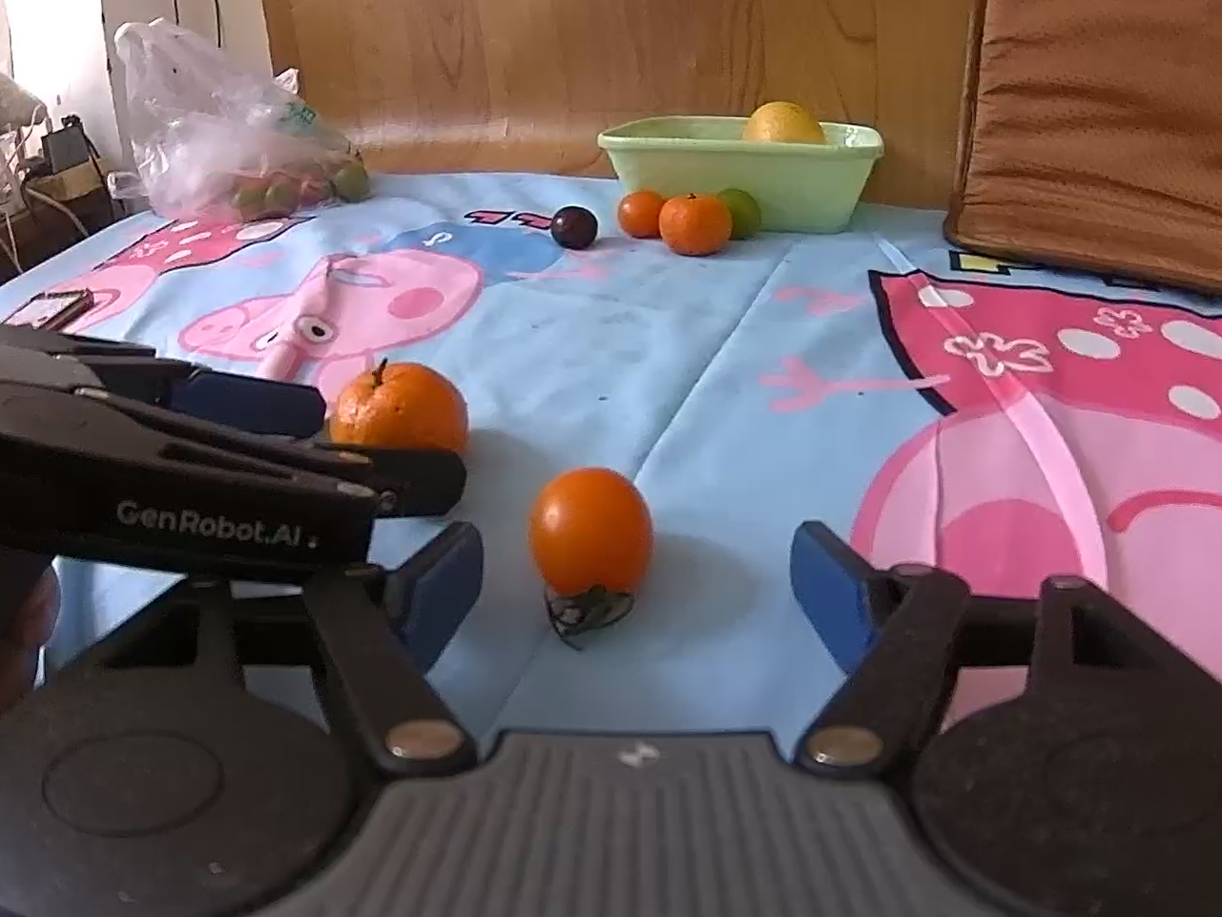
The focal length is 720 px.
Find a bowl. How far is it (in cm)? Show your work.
Location: (739, 176)
Edge pixels: (612, 164), (866, 180)
Size in the image = sqrt((866 - 612)**2 + (180 - 164)**2) = 255 px
Physical size ~ 14.7 cm
Depth = focal length * physical size / size in the image = 720 * 14.7 / 255 = 41.5 cm
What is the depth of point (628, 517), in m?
0.153
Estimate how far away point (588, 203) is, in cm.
47.1
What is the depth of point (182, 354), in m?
0.294
